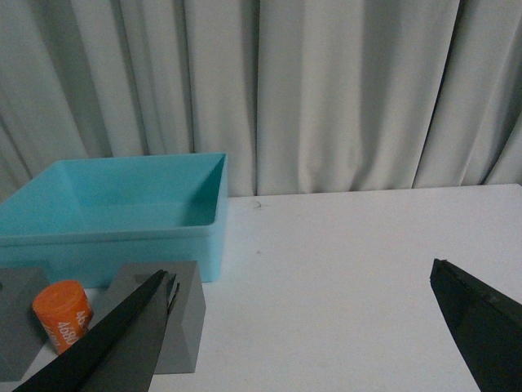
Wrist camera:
> Express the orange plastic cylinder's location in a fingertip-centered frame whose axes match the camera (x right, y up, z backward). Units: mm.
(-208, -88, -223)
